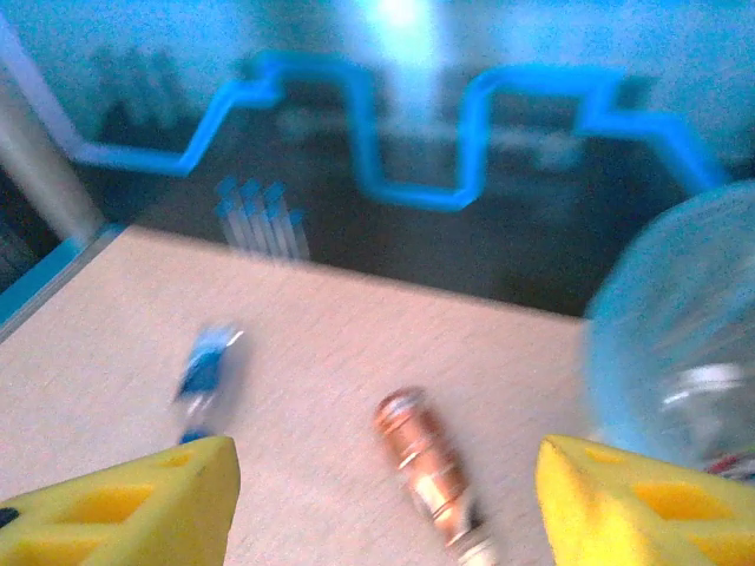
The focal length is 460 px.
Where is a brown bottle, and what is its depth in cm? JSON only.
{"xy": [428, 462], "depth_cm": 40.9}
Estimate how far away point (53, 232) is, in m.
0.770
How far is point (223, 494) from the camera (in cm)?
8.6
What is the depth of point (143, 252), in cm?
73.1
